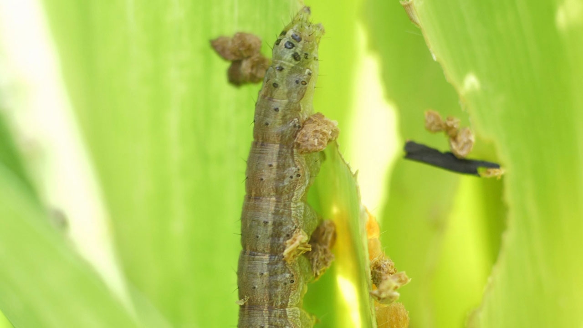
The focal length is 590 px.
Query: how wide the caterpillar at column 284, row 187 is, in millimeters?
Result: Somewhere near 5 millimeters.
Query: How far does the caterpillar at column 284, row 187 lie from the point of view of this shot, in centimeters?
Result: It's roughly 4.4 centimeters from the lens.
